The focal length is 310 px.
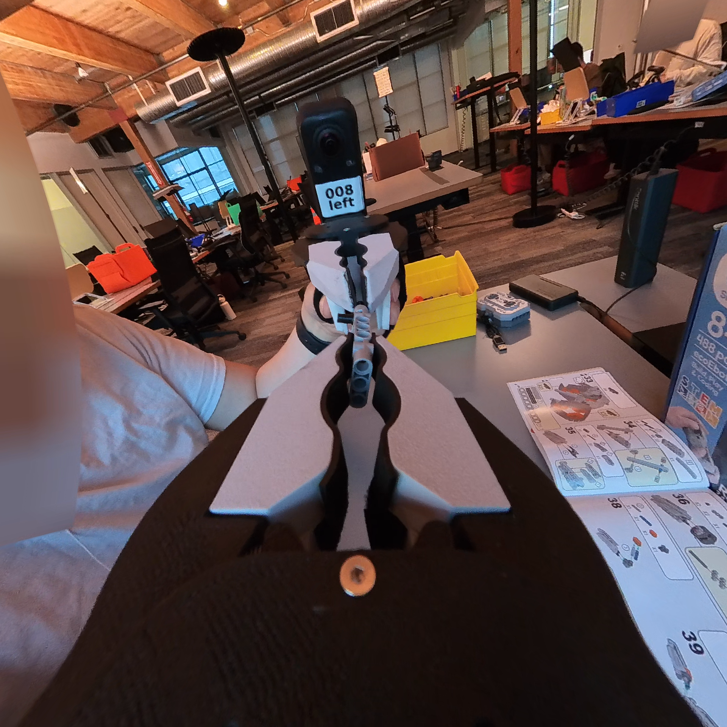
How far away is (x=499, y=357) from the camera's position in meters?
0.516

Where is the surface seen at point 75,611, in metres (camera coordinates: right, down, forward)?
(-0.242, 0.209, 0.257)

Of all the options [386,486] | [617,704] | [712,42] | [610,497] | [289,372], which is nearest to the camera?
[617,704]

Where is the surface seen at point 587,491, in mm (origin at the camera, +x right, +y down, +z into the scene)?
(226, 129, 308)

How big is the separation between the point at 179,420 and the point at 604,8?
833.2cm

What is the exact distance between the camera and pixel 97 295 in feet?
8.869

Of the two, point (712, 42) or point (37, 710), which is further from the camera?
point (712, 42)

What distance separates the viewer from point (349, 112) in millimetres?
218

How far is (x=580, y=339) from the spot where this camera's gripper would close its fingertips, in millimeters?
488

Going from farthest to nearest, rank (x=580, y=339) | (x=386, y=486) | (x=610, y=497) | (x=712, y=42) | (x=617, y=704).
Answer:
1. (x=712, y=42)
2. (x=580, y=339)
3. (x=610, y=497)
4. (x=386, y=486)
5. (x=617, y=704)

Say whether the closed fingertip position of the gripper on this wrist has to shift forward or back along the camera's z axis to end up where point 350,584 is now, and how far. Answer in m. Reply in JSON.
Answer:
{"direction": "back", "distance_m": 0.102}

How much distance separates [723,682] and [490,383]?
33.0 centimetres

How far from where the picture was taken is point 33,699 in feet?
0.748

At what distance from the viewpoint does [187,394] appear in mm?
399

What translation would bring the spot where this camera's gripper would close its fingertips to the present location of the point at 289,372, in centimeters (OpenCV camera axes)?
(-9.7, 2.6, 25.4)

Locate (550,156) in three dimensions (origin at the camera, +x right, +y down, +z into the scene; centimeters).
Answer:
(211.5, -233.8, 345.2)

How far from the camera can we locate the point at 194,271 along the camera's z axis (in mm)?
2554

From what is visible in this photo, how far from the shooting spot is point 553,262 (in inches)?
86.78

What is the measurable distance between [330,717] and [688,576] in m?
0.351

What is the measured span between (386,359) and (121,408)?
355 mm

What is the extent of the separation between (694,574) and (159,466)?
1.679 ft

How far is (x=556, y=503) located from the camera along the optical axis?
0.065 meters

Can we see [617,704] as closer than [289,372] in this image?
Yes

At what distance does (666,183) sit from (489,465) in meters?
0.646

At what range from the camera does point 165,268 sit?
7.223 ft

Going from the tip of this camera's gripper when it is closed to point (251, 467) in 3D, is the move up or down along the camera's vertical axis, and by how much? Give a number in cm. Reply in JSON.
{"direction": "down", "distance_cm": 3.8}

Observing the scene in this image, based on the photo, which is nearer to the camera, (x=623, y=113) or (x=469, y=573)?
(x=469, y=573)
